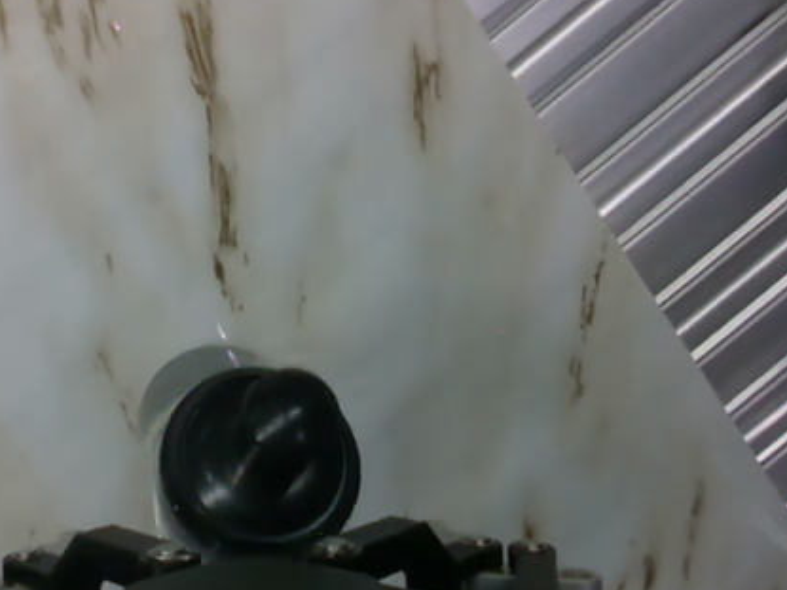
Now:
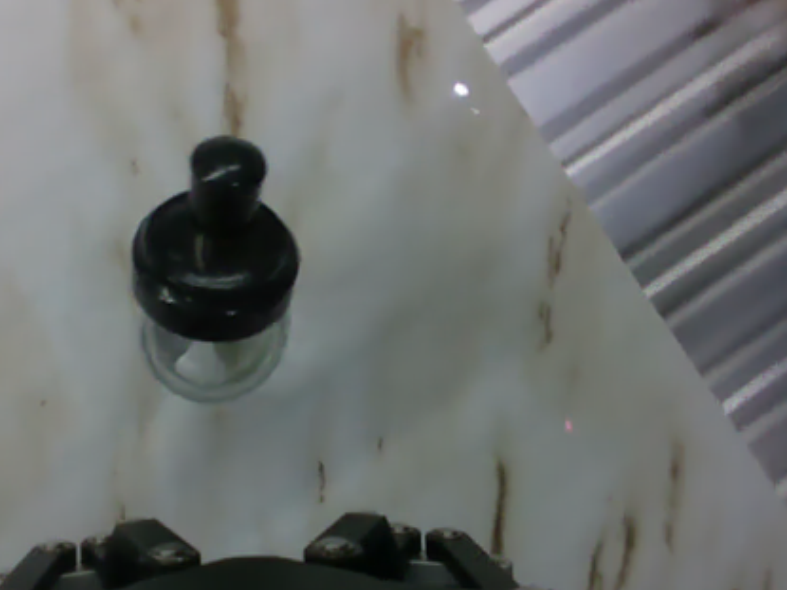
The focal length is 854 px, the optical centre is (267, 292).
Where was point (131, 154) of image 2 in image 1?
[102, 248]
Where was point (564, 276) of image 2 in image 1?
[595, 326]
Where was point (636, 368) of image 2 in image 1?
[665, 411]
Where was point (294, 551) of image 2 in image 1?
out of view
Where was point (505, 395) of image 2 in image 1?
[531, 455]
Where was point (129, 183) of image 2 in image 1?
[104, 281]
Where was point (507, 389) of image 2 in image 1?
[533, 450]
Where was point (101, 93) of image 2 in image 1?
[57, 179]
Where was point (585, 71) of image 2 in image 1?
[623, 94]
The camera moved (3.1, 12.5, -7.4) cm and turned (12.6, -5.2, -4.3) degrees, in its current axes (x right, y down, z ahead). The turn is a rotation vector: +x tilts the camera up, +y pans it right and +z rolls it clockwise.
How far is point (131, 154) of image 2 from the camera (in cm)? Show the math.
Same point in image 1: (102, 248)
Lens distortion: small
Corrected for the turn = (102, 248) rotated by (-12.6, 5.2, 4.3) degrees = (177, 427)
Disparity in y = 427 − 154 = 273 px
Pixels from centre = 427 − 292 = 135 px
Depth = (focal length × move down − pixels from centre × move ahead) / disparity = (854 × 12.5 − 135 × (-7.4)) / 273 = (10675 − (-999)) / 273 = 11674 / 273 = 42.8 cm
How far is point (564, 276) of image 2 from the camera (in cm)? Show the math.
Same point in image 1: (595, 326)
Lens distortion: small
Corrected for the turn = (595, 326) rotated by (-12.6, 5.2, 4.3) degrees = (691, 554)
Disparity in y = 554 − 276 = 278 px
Pixels from centre = 554 − 292 = 262 px
Depth = (focal length × move down − pixels from centre × move ahead) / disparity = (854 × 12.5 − 262 × (-7.4)) / 278 = (10675 − (-1938.8)) / 278 = 12613.8 / 278 = 45.4 cm
